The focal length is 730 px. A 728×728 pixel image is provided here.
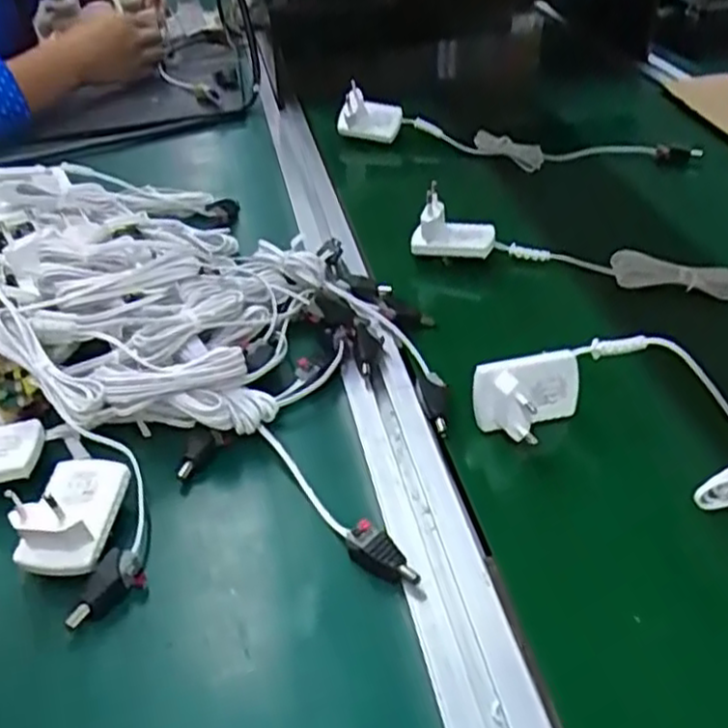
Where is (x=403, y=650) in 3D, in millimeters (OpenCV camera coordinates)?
(17, 123, 314)

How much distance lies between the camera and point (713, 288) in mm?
514

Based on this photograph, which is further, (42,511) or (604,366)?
(604,366)

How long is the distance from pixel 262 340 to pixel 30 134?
49.1 cm

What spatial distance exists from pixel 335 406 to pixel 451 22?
2.666 ft

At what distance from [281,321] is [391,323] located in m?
0.07

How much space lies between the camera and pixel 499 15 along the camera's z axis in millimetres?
1109

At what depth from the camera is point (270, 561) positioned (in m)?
0.35

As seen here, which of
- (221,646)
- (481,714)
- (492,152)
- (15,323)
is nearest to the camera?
(481,714)

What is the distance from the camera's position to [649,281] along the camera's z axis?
52.9 centimetres

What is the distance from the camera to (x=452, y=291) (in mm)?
560

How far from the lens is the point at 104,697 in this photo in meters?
0.30

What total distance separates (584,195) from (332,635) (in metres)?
0.54

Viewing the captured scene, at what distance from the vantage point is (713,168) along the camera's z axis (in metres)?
0.68

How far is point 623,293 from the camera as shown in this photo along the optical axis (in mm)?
534

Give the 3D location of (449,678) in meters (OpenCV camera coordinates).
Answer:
(0.036, 0.132, 0.307)

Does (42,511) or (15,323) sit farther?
(15,323)

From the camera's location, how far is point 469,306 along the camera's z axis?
555 millimetres

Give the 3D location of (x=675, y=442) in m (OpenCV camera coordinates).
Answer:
(0.177, 0.045, 0.415)

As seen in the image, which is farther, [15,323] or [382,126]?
[382,126]

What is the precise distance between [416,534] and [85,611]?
0.16 metres

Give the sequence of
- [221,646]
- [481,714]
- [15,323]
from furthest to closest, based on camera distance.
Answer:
[15,323] → [221,646] → [481,714]

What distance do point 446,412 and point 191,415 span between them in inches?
5.62
